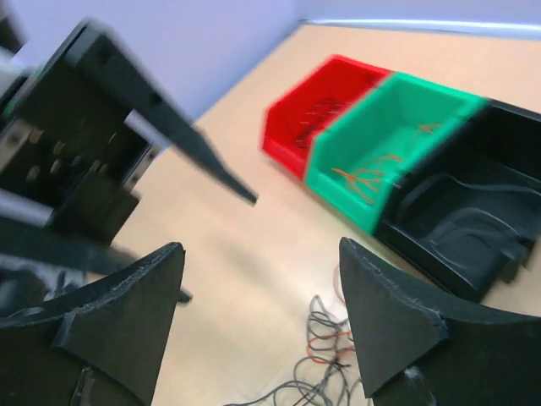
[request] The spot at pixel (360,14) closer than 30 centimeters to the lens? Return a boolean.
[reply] false
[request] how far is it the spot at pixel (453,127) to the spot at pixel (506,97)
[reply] about 161 millimeters
